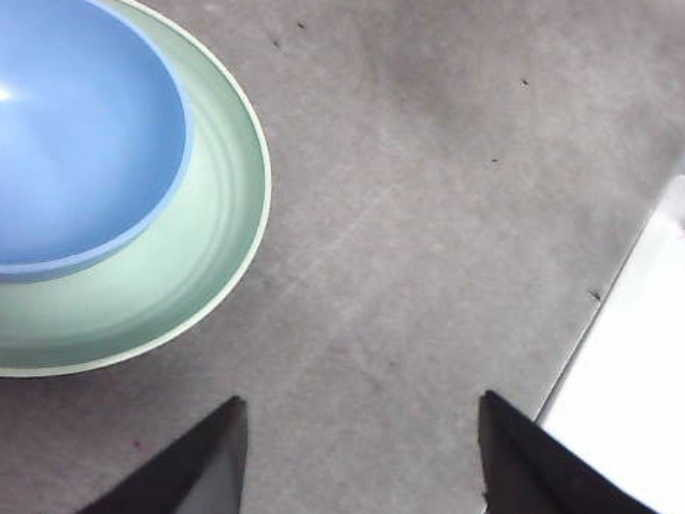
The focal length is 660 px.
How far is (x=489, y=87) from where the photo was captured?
0.46m

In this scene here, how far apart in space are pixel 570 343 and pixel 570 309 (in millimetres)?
22

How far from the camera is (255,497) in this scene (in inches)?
11.60

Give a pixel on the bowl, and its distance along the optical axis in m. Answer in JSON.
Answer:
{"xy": [16, 122], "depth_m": 0.292}

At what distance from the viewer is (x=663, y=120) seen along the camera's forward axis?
1.684ft

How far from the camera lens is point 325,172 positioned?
37.8 centimetres

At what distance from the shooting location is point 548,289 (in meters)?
0.40

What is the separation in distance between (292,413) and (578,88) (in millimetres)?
332

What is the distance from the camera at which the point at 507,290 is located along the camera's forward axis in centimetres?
39.1

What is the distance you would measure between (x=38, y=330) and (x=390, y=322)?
6.64 inches

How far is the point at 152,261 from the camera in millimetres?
292

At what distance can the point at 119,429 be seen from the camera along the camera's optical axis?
287 millimetres

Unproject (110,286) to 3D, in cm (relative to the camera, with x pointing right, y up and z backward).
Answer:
(-9.7, -1.2, -28.3)

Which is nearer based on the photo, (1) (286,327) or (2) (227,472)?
(2) (227,472)

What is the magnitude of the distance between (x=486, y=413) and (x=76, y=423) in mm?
220

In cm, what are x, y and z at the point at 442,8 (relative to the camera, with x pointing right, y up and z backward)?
(7.1, 17.7, -47.1)

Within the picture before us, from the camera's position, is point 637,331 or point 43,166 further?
point 637,331

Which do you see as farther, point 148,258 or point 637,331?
point 637,331
